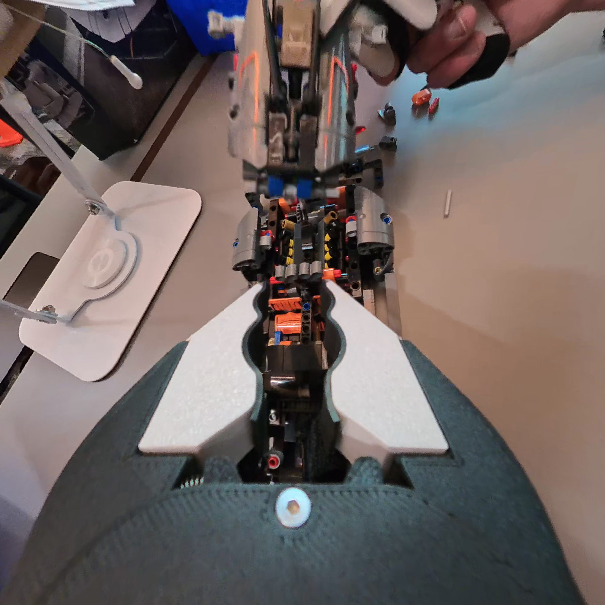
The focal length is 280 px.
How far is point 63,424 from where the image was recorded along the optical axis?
249mm

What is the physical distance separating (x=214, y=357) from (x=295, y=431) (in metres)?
0.100

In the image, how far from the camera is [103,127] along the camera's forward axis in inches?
14.52

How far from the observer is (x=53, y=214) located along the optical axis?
1.278ft

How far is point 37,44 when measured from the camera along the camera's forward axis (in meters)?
0.291

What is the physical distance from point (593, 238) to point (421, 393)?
206 mm

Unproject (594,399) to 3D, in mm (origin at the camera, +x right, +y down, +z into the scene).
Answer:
(162, 54, 158)

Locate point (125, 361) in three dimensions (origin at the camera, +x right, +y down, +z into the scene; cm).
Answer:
(-16.7, 5.7, 25.8)

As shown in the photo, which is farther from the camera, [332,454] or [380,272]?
[380,272]

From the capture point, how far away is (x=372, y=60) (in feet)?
0.646

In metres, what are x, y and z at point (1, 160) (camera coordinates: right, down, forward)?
(-2.432, -1.132, 2.257)

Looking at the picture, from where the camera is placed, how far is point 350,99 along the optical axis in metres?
0.159

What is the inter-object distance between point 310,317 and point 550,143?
22.8 cm

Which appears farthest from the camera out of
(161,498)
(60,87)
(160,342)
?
(60,87)

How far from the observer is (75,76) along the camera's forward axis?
319mm

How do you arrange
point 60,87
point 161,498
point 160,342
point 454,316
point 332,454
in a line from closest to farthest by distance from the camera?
point 161,498
point 332,454
point 454,316
point 160,342
point 60,87

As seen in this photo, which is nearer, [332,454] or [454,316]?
[332,454]

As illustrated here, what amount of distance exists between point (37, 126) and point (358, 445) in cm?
33.8

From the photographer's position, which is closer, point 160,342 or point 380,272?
point 380,272

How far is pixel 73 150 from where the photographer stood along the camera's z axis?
1.523 metres

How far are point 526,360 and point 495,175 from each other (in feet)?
0.472

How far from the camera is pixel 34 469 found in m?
0.239

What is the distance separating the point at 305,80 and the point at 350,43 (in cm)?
3.8
